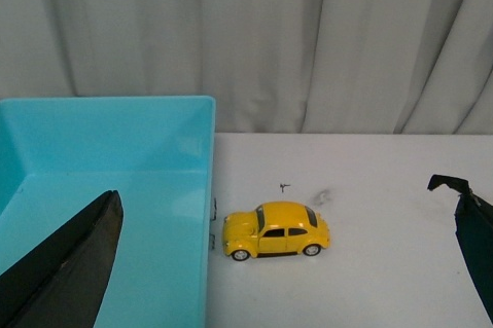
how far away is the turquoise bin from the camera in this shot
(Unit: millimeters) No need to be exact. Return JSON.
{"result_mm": 483}

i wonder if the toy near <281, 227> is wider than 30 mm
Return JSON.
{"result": true}

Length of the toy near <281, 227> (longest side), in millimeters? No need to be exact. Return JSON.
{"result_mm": 101}

